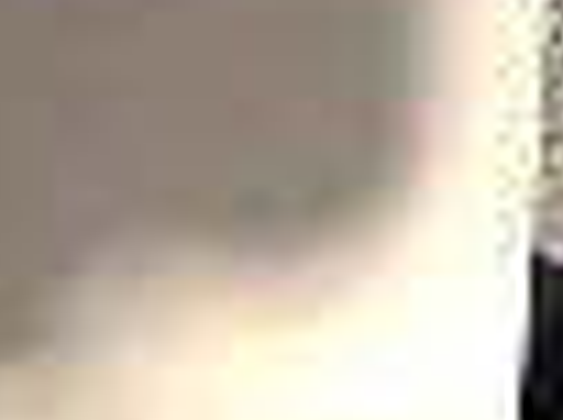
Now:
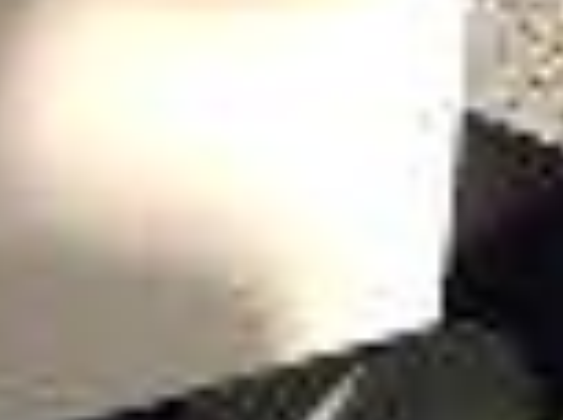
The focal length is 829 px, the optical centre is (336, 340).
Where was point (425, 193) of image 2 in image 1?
[496, 338]
